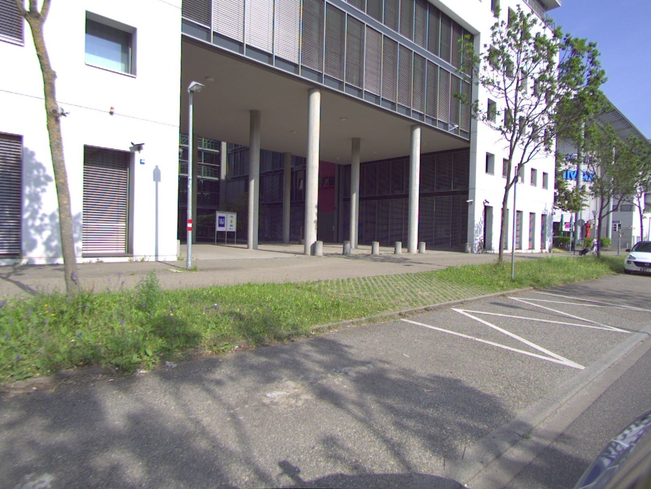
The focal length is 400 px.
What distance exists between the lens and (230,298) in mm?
6706

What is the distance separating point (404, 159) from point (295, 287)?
85.5 ft

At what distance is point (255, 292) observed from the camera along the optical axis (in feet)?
23.0

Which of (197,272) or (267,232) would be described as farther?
(267,232)

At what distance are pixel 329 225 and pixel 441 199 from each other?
11.5 metres

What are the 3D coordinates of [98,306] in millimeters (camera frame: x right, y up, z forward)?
(-2860, -746, 4926)

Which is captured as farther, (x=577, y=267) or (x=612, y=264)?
(x=612, y=264)

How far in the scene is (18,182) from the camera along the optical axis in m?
9.69

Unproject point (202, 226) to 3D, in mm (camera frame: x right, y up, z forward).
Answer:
(-11802, 1676, 38091)

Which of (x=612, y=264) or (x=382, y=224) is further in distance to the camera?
(x=382, y=224)

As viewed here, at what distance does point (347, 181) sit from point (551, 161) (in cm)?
1768

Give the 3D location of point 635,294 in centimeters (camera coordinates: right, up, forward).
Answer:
(863, -132, 1185)

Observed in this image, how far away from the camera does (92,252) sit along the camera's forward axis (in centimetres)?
1127

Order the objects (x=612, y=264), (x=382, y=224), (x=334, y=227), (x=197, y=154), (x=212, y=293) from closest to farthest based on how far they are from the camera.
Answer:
(x=212, y=293)
(x=612, y=264)
(x=197, y=154)
(x=382, y=224)
(x=334, y=227)

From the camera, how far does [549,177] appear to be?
36.1 metres

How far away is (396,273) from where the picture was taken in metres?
11.8

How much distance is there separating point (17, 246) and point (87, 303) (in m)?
6.85

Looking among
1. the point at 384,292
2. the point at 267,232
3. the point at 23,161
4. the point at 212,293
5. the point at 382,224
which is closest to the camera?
the point at 212,293

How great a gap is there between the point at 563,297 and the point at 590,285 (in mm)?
3332

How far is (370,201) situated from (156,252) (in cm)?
2495

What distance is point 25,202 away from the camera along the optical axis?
31.5ft

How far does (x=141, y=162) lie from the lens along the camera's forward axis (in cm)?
1156

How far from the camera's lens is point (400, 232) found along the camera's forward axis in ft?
107
